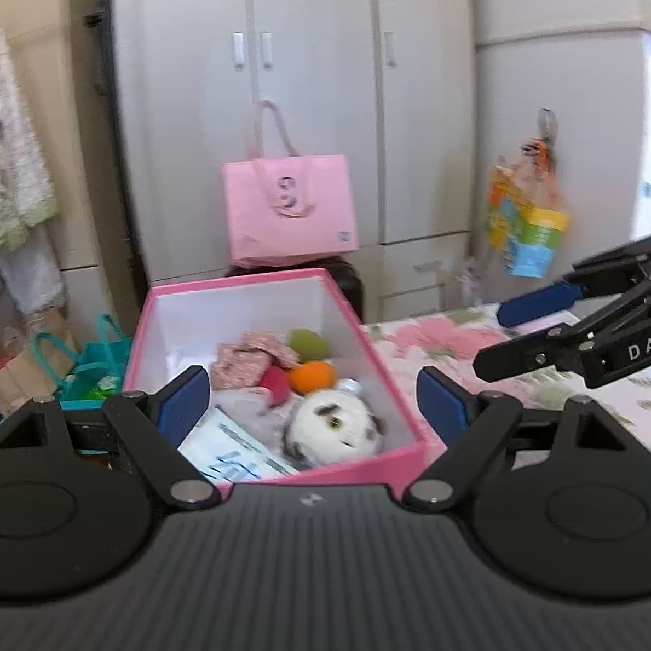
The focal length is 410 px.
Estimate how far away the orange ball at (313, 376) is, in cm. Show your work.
True size ≈ 5.4 cm
Edge pixels: (289, 382), (336, 371)
Size in the image = √((336 - 289)² + (382 - 371)²) = 48 px
Distance from the camera = focal length × true size / size in the image = 410 × 5.4 / 48 = 46.1 cm
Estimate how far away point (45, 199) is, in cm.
88.7
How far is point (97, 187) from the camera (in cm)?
111.2
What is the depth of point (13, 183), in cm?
81.8
